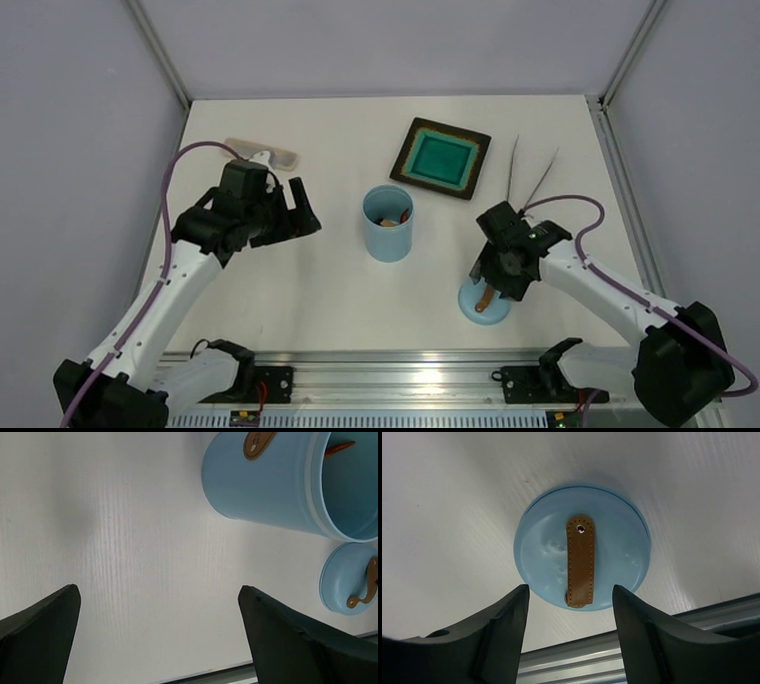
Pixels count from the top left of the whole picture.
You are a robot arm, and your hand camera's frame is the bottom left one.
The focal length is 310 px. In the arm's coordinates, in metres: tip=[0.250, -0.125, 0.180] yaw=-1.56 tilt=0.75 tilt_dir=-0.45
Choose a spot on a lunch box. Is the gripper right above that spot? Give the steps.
Lunch box: at (281, 479)
Going straight down, the gripper lands at: (97, 538)
Gap right in the image ≈ 0.118 m
Gap up in the image ≈ 0.058 m
Image right, in the arm's axes = (cos(yaw), sin(yaw)) = (cos(-1.56), sin(-1.56)) = (0.011, -1.000)
Image up, in the arm's axes = (-sin(yaw), cos(yaw)) = (1.000, 0.011)
Move = gap right × image right + gap up × image up = 0.118 × (0.011, -1.000) + 0.058 × (1.000, 0.011) = (0.059, -0.117) m
Goal = tip + move = (0.250, -0.125) + (0.059, -0.117) = (0.309, -0.242) m
Length of the move = √(0.059² + (-0.117)²) = 0.131 m
Lined up (within 0.02 m)? 0.131 ≥ 0.02, so no
